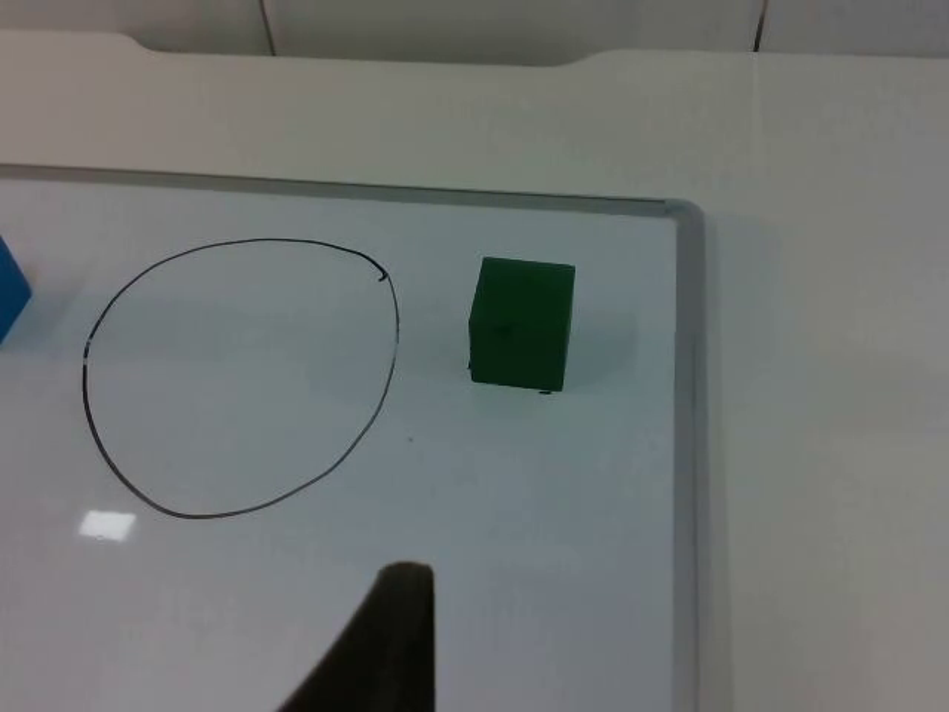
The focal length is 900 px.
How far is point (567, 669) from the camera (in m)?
0.38
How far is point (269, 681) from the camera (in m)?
0.38
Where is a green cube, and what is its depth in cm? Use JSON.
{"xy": [519, 325], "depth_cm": 44.5}
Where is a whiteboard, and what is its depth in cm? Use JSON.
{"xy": [239, 367], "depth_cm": 50.3}
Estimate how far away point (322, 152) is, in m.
0.64
